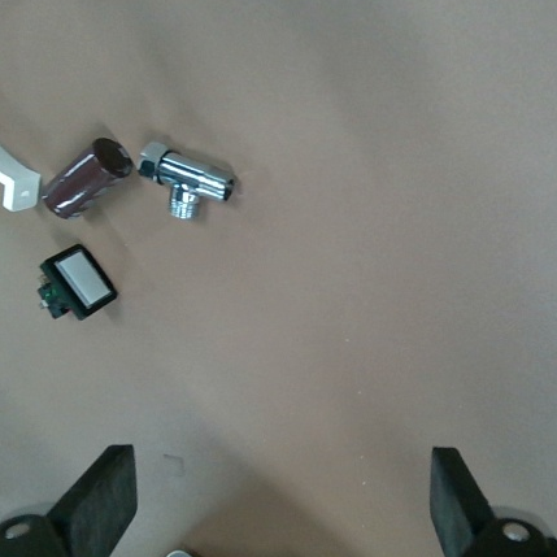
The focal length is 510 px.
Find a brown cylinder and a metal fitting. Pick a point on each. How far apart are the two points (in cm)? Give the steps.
Brown cylinder: pixel (104, 165), depth: about 31.9 cm
Metal fitting: pixel (194, 181), depth: about 31.0 cm
Gap in the image plane: about 6.1 cm
Depth gap = 31.9 - 31.0 = 0.9 cm
Straight-line distance = sqrt(gap in the image plane^2 + depth gap^2) = sqrt(6.1^2 + 0.9^2) = 6.2 cm
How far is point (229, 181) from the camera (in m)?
0.312
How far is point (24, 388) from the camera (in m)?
0.473
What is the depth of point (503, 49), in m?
0.251
